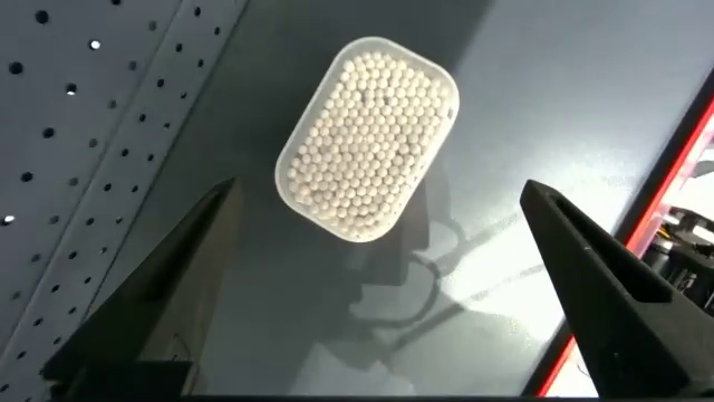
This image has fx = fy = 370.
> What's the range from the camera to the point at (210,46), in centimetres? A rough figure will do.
28
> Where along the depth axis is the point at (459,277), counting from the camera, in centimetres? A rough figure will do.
24
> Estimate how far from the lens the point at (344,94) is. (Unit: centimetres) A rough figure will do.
18
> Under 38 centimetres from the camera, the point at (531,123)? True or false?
True.
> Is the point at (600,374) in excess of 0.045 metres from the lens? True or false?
True.
